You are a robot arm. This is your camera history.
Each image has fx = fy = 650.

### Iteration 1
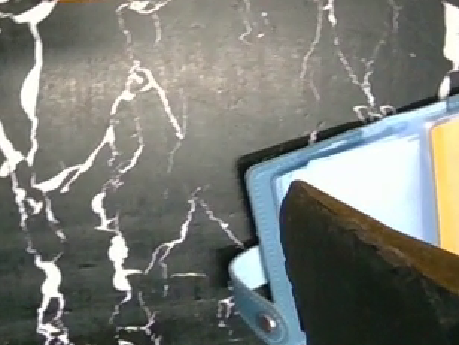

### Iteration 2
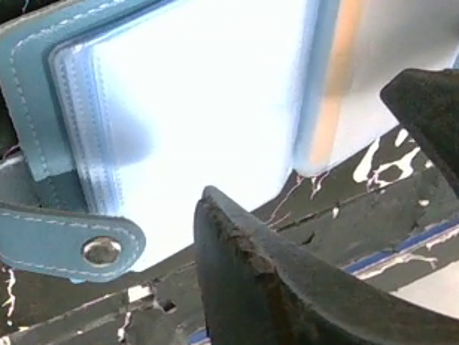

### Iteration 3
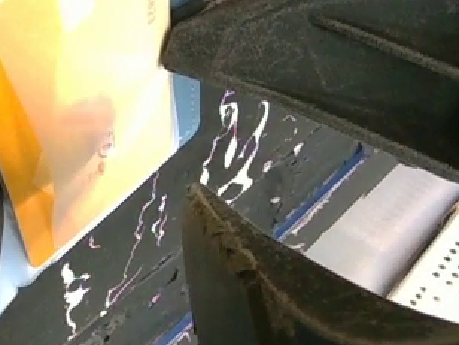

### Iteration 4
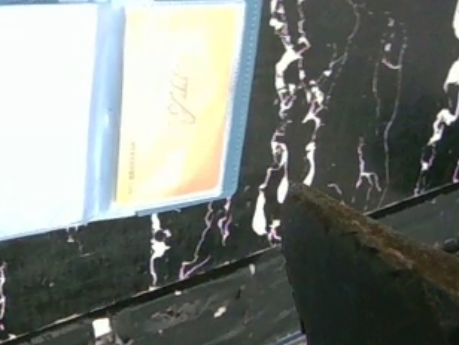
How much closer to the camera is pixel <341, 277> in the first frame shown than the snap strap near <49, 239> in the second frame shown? 0.034 m
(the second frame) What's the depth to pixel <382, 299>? 0.087 m
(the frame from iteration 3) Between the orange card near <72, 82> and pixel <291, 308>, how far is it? 0.076 m
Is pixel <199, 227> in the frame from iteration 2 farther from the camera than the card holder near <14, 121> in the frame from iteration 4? no
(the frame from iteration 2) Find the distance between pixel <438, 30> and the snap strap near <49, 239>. 0.132 m
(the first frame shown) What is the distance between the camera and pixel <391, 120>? 0.318 m
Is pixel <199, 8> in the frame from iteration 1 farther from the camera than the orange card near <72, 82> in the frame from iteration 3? yes
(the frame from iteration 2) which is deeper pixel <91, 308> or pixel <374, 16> pixel <91, 308>
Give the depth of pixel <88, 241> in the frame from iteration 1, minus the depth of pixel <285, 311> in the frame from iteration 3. 0.216 m
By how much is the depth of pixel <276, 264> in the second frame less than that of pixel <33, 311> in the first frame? 0.202 m
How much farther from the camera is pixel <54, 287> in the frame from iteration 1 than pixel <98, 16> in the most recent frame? 0.058 m
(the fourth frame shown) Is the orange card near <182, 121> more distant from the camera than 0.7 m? no
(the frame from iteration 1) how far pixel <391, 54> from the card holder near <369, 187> 0.061 m
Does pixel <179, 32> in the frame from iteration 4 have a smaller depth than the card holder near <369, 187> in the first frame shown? yes
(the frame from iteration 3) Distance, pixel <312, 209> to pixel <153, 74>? 0.233 m
